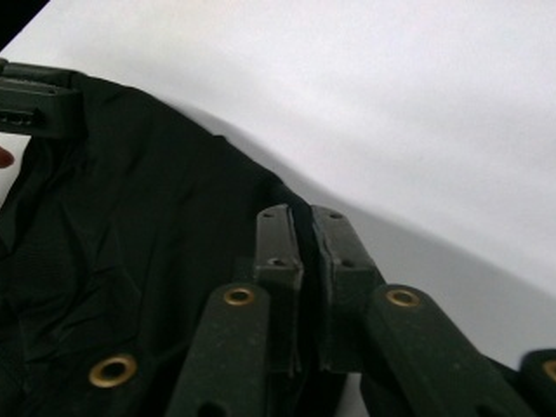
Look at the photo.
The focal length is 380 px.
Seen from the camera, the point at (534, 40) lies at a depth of 160 mm.
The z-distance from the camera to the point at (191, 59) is 249 mm.
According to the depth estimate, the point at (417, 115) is 163 mm from the camera.
